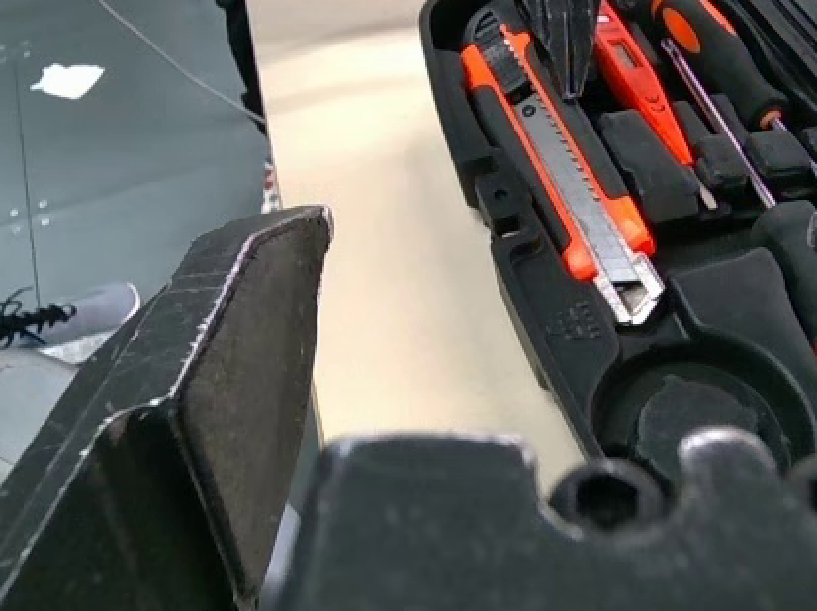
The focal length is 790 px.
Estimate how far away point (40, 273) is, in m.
1.200
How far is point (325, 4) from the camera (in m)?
0.364
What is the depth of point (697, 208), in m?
0.260
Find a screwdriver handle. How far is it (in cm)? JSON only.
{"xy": [685, 14], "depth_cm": 32.3}
